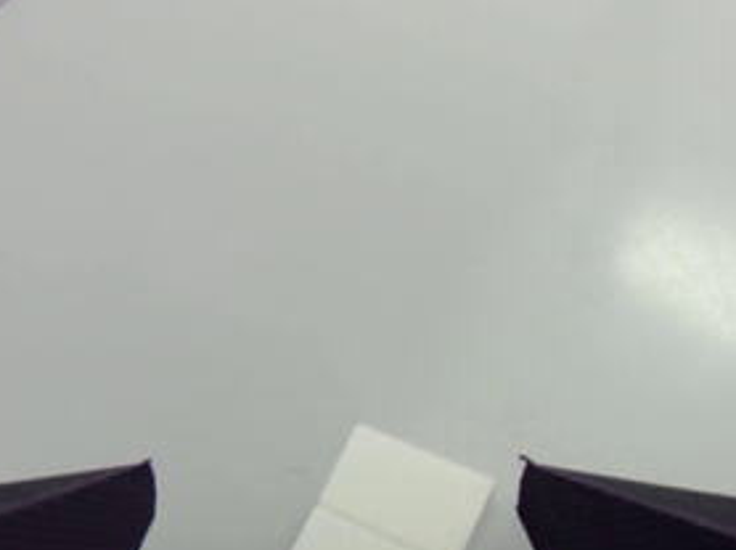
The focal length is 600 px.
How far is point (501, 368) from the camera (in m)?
0.15
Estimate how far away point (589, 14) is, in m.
0.20
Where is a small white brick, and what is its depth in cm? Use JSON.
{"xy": [403, 490], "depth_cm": 11.5}
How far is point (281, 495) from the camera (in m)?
0.15
